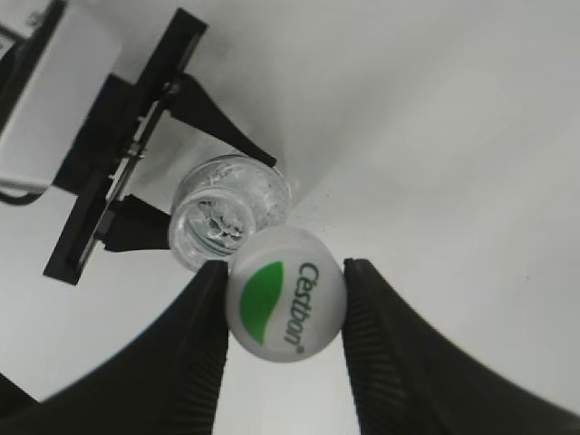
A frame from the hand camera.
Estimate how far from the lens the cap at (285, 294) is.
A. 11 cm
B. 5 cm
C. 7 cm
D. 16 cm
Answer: A.
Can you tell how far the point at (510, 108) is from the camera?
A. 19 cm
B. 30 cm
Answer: B.
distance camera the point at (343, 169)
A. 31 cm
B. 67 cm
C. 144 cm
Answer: A.
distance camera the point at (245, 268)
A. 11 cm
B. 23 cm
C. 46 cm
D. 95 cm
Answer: A.
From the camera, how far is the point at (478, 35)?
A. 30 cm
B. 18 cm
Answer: A.
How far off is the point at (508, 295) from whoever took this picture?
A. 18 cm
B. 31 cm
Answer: B.
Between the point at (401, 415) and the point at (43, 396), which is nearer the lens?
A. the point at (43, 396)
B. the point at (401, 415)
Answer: B.
